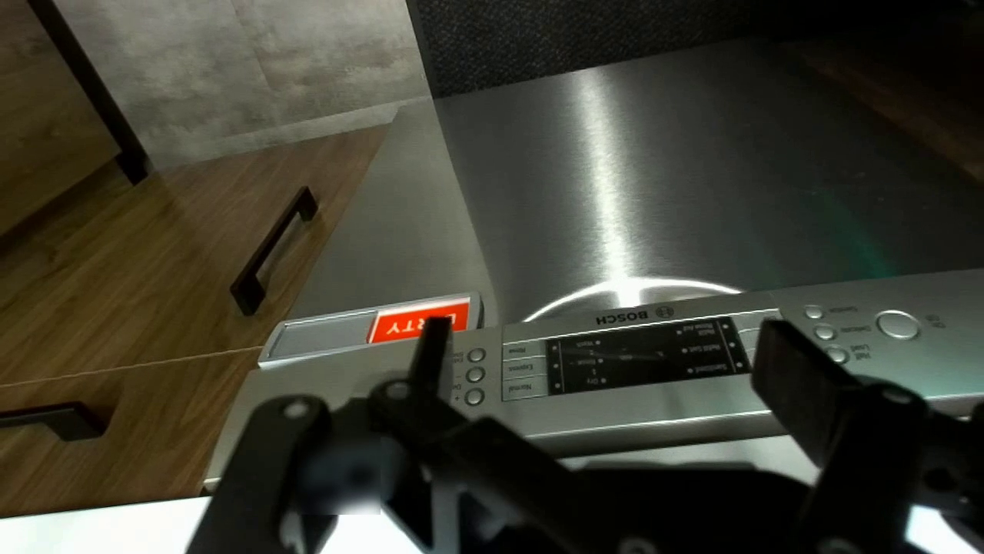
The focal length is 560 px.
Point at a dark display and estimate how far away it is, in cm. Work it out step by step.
Position in the image: (650, 355)
Opposite edges: (547, 366), (741, 344)
Span in pixels = √((741 - 547)² + (366 - 344)²) = 195 px
True span ≈ 12.1 cm
Distance from the camera = focal length · true span / span in pixels = 560 · 12.1 / 195 = 34.7 cm
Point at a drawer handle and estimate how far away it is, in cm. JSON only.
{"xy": [269, 245], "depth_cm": 60.4}
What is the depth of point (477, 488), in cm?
8.6
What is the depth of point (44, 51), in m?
0.885
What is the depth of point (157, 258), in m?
0.713
